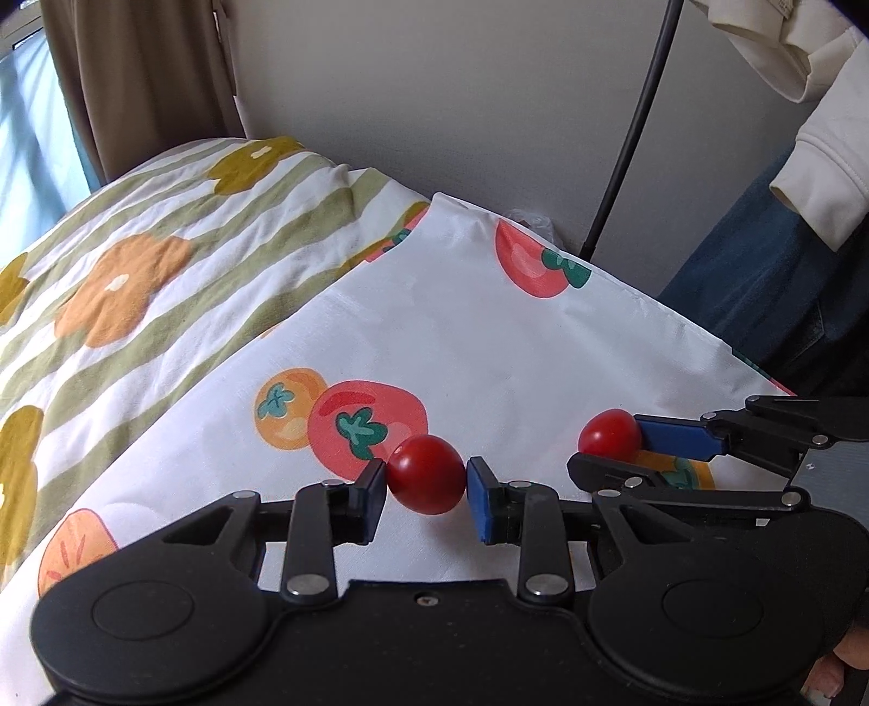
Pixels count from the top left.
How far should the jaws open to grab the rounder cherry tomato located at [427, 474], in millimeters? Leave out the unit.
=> 31
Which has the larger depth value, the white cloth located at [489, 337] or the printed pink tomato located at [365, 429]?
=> white cloth
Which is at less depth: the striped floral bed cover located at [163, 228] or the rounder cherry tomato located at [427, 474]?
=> rounder cherry tomato
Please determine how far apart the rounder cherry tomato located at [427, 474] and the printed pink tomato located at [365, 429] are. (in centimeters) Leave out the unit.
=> 6.3
